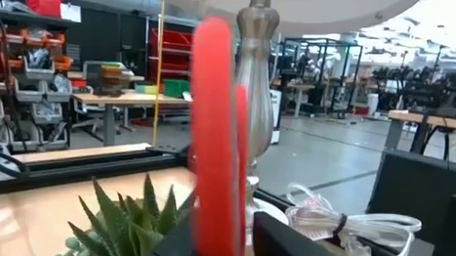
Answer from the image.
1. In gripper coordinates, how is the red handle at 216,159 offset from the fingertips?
Left 0.6 centimetres, up 3.3 centimetres, back 3.0 centimetres
